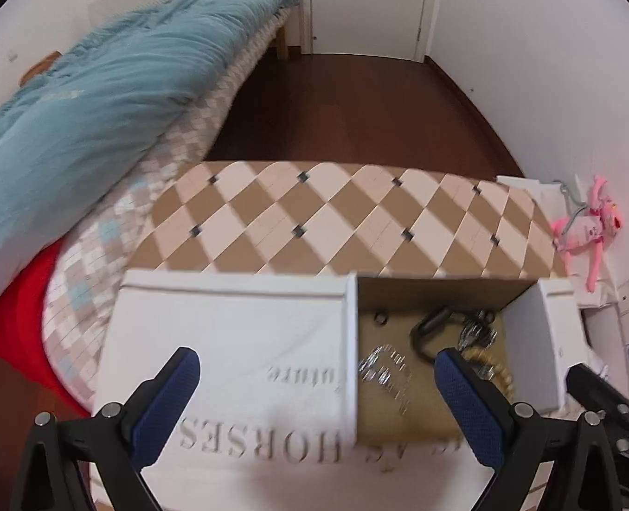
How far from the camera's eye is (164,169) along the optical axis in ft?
1.242

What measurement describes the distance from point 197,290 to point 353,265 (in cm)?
16.1

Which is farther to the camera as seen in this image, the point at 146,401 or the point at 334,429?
the point at 334,429

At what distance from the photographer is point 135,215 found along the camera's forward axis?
0.321 m

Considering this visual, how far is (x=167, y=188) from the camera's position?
0.352 meters

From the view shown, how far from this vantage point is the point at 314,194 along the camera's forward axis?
336mm

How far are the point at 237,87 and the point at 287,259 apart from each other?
55.2 cm

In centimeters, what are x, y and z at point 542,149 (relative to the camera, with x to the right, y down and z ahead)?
(87.6, -42.2, 77.6)

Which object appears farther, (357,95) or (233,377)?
(357,95)

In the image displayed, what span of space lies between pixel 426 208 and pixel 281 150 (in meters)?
0.877

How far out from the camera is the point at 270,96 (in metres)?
1.343

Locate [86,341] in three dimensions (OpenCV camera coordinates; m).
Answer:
(-0.252, 0.091, 0.228)

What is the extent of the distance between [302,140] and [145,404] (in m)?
1.175

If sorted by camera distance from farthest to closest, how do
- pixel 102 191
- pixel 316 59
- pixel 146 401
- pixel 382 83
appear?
pixel 316 59 → pixel 382 83 → pixel 102 191 → pixel 146 401

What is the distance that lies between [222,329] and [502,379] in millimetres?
275

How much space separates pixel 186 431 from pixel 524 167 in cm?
134.0

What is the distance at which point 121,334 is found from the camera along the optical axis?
243mm

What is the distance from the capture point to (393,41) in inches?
63.69

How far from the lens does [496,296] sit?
0.732 ft

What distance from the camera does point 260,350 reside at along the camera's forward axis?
9.47 inches

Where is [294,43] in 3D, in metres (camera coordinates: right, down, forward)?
(-0.149, -1.563, 1.665)

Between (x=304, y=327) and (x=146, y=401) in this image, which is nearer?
(x=146, y=401)

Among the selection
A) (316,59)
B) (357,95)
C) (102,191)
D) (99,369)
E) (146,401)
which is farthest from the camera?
(316,59)
